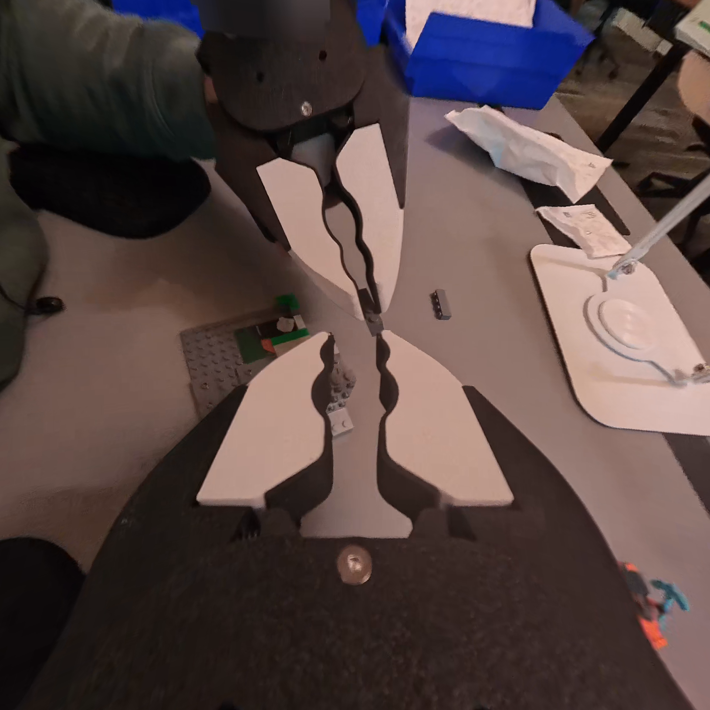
Q: Range to the spot at (211, 350)?
A: approx. 0.243 metres
Q: closest to cam between the spot at (593, 274) and the spot at (331, 519)?
A: the spot at (331, 519)
Q: I'm trying to tell which is farther from the camera, the spot at (39, 393) or the spot at (491, 438).
A: the spot at (39, 393)
Q: In this picture, how far from the camera is the spot at (635, 680)?
A: approx. 0.041 metres
Q: Find the depth of the spot at (291, 636).
A: approx. 0.042 metres
